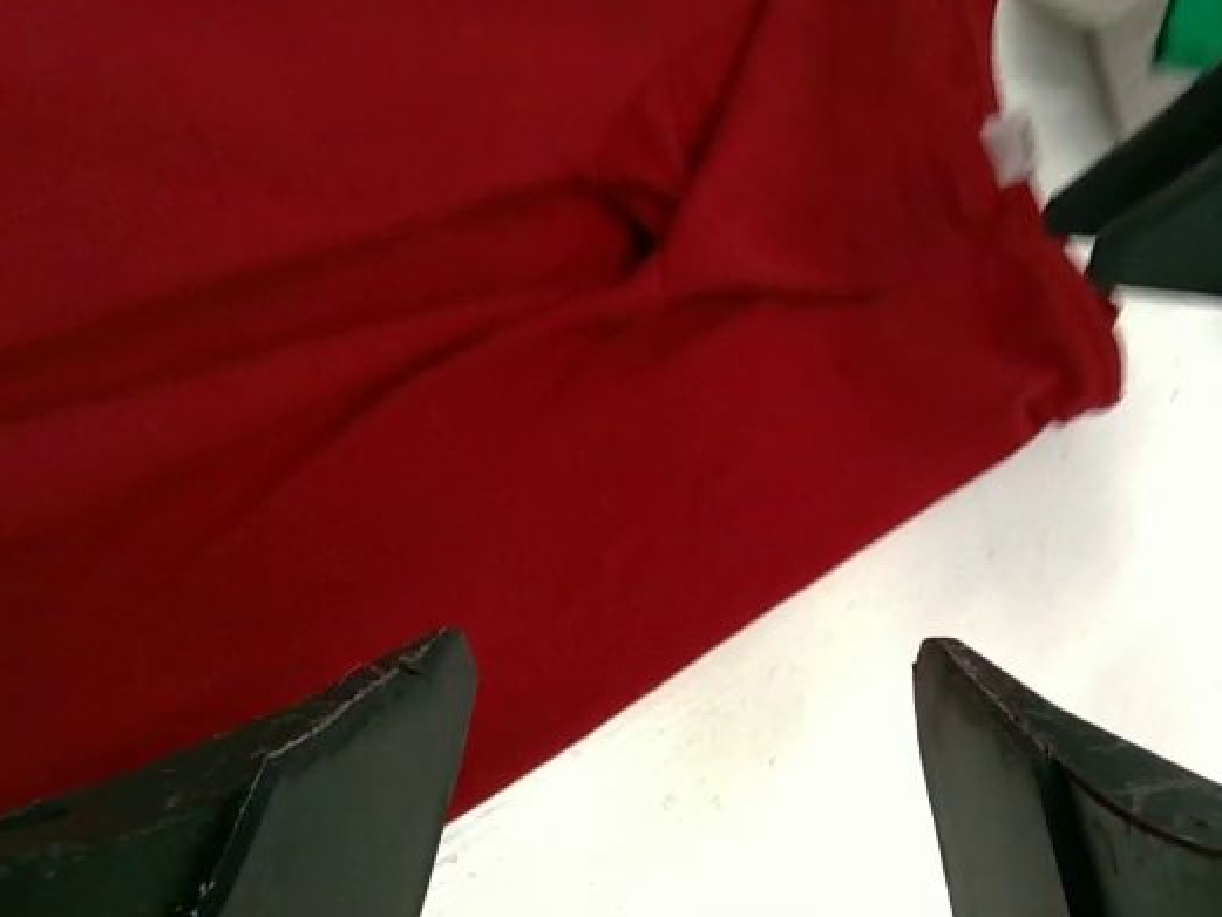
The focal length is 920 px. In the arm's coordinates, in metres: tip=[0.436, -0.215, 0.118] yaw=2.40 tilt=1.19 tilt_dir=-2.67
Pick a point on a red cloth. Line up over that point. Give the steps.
Red cloth: pixel (533, 315)
Where the gripper would land: (445, 674)
Offset right in the image ≈ 0.015 m
Offset up in the image ≈ 0.092 m
Image right, in the arm's axes = (cos(yaw), sin(yaw)) = (cos(2.40), sin(2.40)) = (-0.737, 0.675)
Image up, in the arm's axes = (-sin(yaw), cos(yaw)) = (-0.675, -0.737)
Move = offset right · image right + offset up · image up = 0.015 · (-0.737, 0.675) + 0.092 · (-0.675, -0.737) = (-0.073, -0.058) m
Goal = tip + move = (0.436, -0.215) + (-0.073, -0.058) = (0.363, -0.273) m
Length of the move = √((-0.073)² + (-0.058)²) = 0.093 m
Lined up to begin with (within 0.02 m)? 0.093 ≥ 0.02, so no
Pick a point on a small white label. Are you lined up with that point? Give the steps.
Small white label: pixel (1007, 134)
Where the gripper would land: (445, 674)
Offset right in the image ≈ 0.233 m
Offset up in the image ≈ 0.238 m
Image right, in the arm's axes = (cos(yaw), sin(yaw)) = (cos(2.40), sin(2.40)) = (-0.737, 0.675)
Image up, in the arm's axes = (-sin(yaw), cos(yaw)) = (-0.675, -0.737)
Move = offset right · image right + offset up · image up = 0.233 · (-0.737, 0.675) + 0.238 · (-0.675, -0.737) = (-0.332, -0.018) m
Goal = tip + move = (0.436, -0.215) + (-0.332, -0.018) = (0.104, -0.233) m
Length of the move = √((-0.332)² + (-0.018)²) = 0.332 m
Lined up (within 0.02 m)? 0.332 ≥ 0.02, so no
